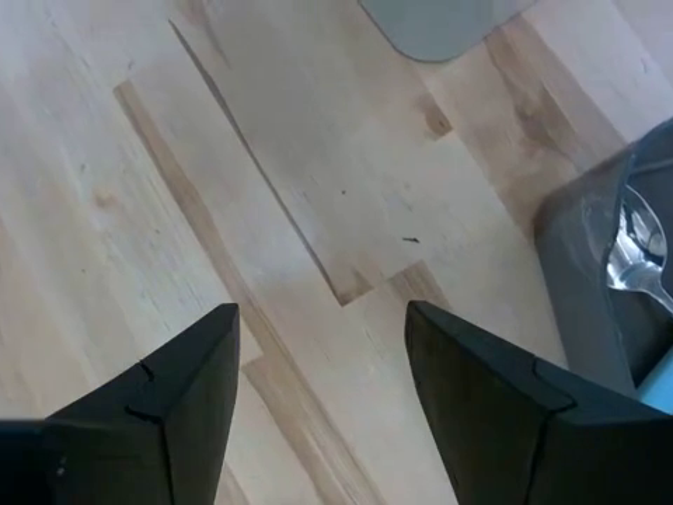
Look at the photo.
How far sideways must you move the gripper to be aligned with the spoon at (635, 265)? right 13.0 cm
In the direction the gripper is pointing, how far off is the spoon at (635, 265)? approximately 7.4 cm
